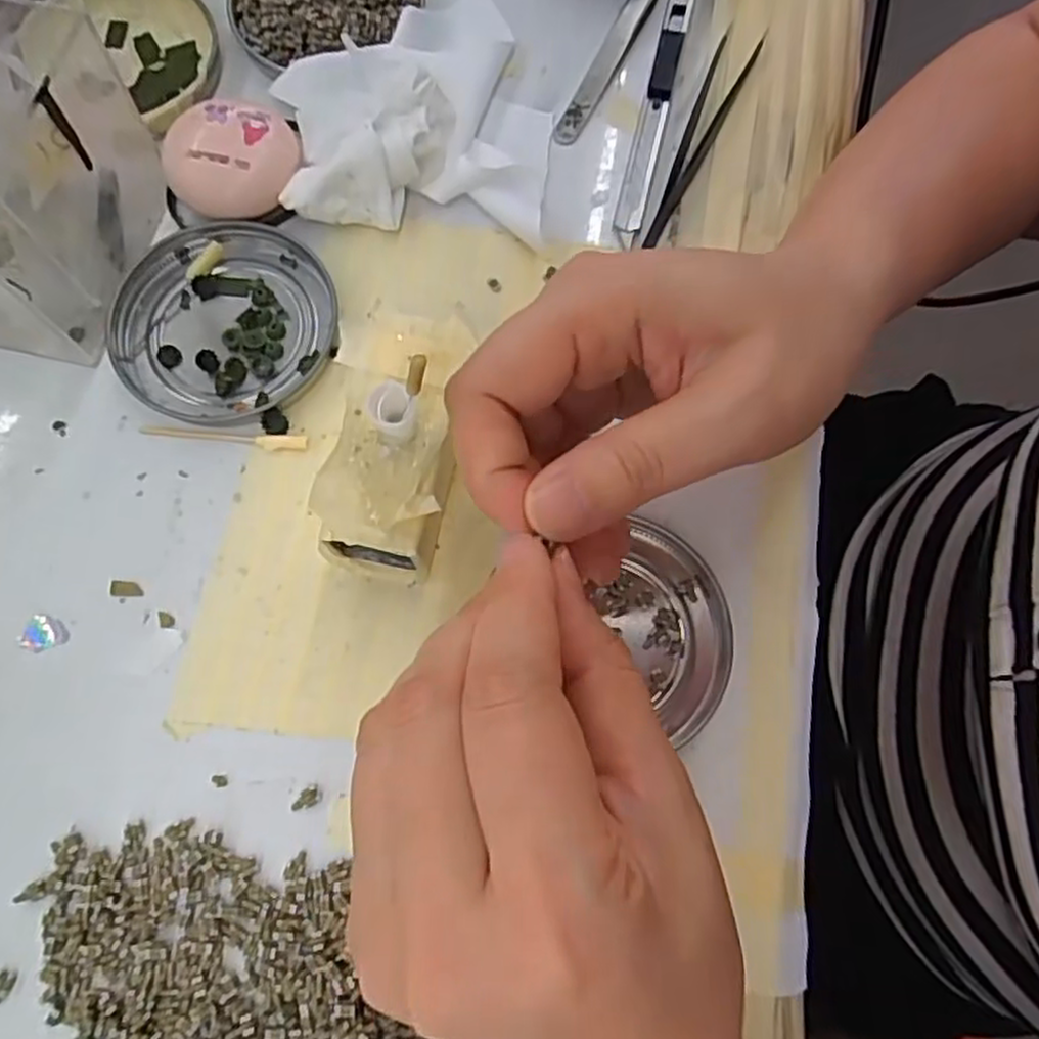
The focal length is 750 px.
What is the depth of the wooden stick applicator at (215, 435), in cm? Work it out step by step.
Opposite edges: (144, 433), (309, 442)
Real span ≈ 5.8 cm
Span in pixels = √((309 − 144)² + (442 − 433)²) = 165 px
Distance from the camera = focal length × real span / span in pixels = 750 × 5.8 / 165 = 26.4 cm
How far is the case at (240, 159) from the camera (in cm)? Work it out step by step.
Opposite edges: (161, 159), (302, 159)
Real span ≈ 5.3 cm
Span in pixels = 302 − 161 = 141 px
Distance from the camera = focal length × real span / span in pixels = 750 × 5.3 / 141 = 28.2 cm
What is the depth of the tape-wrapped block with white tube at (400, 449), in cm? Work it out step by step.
Opposite edges: (420, 318), (357, 571)
Real span ≈ 8.3 cm
Span in pixels = √((420 − 357)² + (571 − 318)²) = 261 px
Distance from the camera = focal length × real span / span in pixels = 750 × 8.3 / 261 = 23.9 cm
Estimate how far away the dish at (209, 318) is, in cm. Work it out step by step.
Opposite edges: (106, 327), (338, 327)
Real span ≈ 8.4 cm
Span in pixels = 338 − 106 = 232 px
Distance from the camera = focal length × real span / span in pixels = 750 × 8.4 / 232 = 27.2 cm
